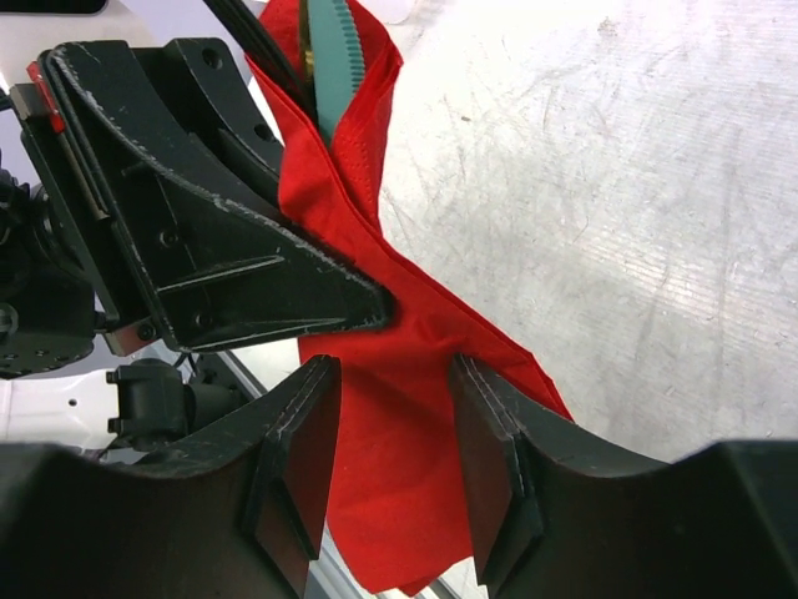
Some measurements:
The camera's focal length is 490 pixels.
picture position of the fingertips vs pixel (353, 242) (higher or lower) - lower
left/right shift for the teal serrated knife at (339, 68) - 1.1 cm left
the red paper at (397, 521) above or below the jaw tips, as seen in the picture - below
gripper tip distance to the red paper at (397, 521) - 6.2 cm
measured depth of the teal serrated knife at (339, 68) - 11.7 cm
